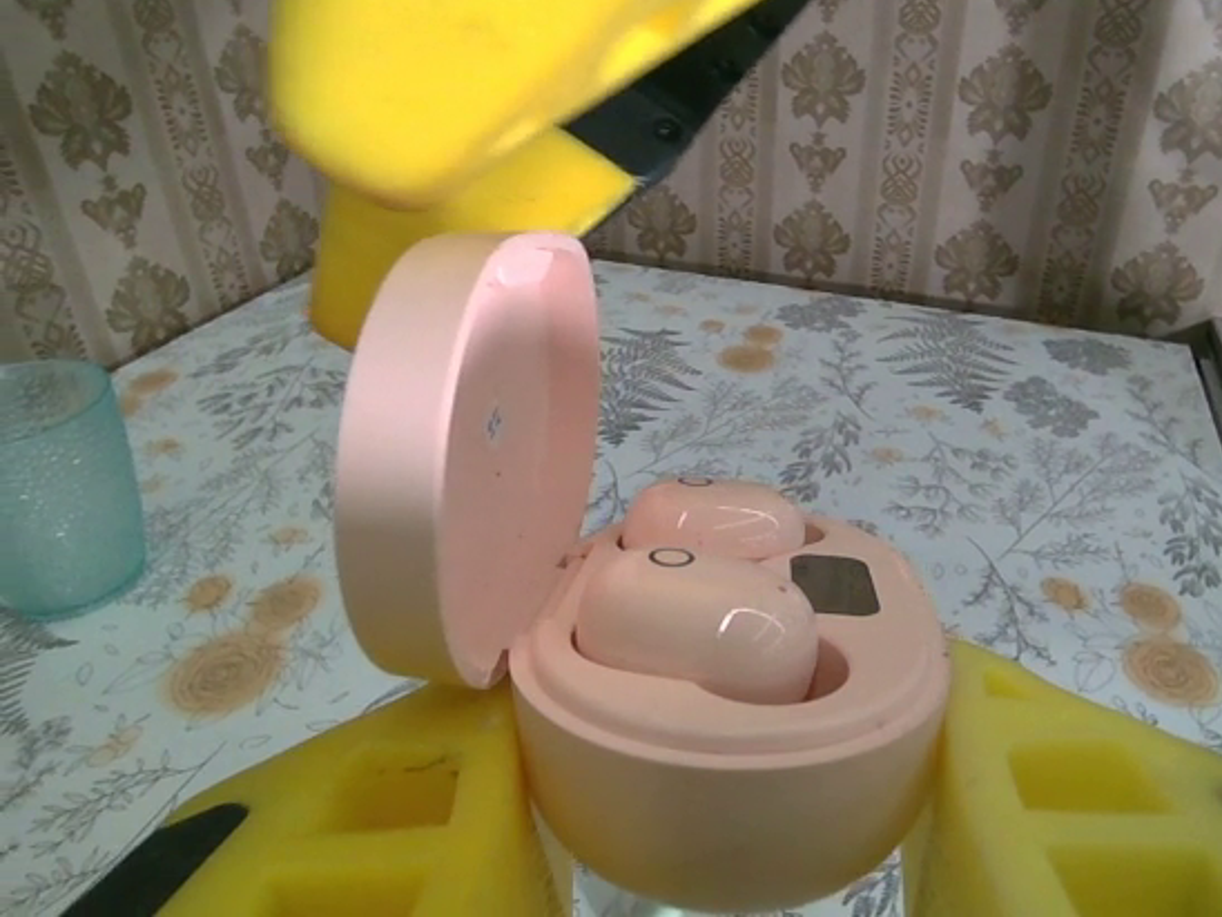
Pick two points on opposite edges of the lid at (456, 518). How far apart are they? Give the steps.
True size ≈ 3.6 cm
Endpoints: (438, 680), (490, 237)
Apparent size = √((490 − 438)² + (680 − 237)²) = 446 px
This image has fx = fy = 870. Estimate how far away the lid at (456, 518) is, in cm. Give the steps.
Distance from the camera = focal length × true size ÷ apparent size = 870 × 3.6 ÷ 446 = 7.0 cm
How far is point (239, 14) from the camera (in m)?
0.65
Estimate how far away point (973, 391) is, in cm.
57.8
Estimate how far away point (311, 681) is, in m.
0.36
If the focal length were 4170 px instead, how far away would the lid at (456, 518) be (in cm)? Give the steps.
Distance from the camera = focal length × true size ÷ apparent size = 4170 × 3.6 ÷ 446 = 33.7 cm
